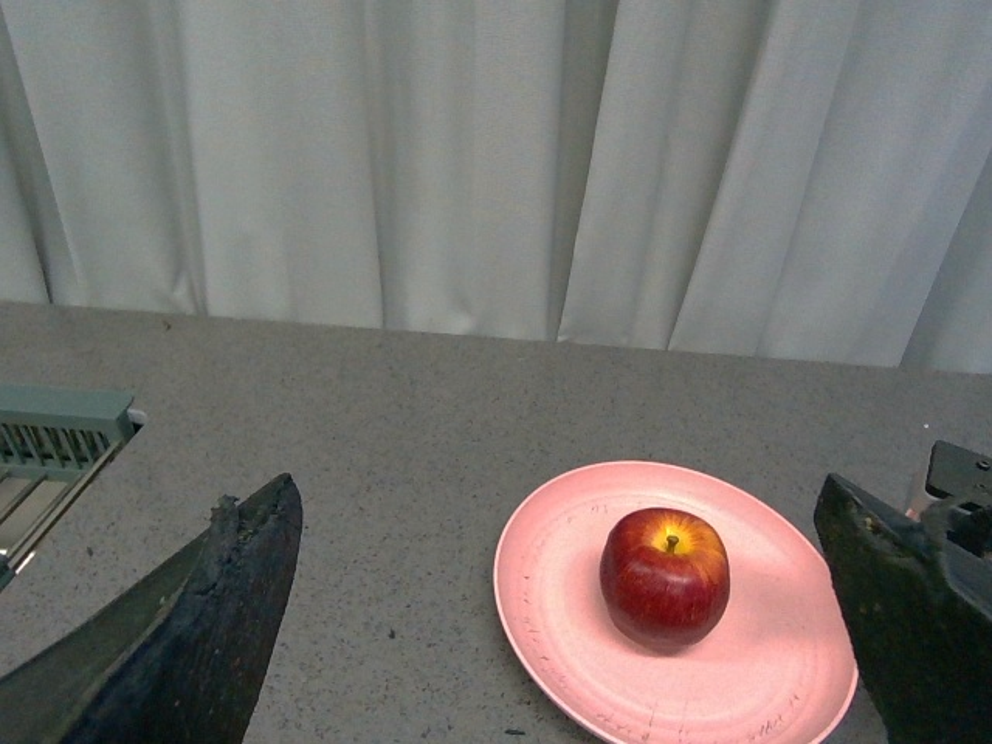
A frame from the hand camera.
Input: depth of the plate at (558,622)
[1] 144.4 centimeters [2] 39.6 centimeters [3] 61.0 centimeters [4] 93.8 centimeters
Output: 2
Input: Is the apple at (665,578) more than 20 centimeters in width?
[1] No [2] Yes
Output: 1
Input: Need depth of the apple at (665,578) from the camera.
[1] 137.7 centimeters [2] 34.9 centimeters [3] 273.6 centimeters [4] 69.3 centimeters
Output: 2
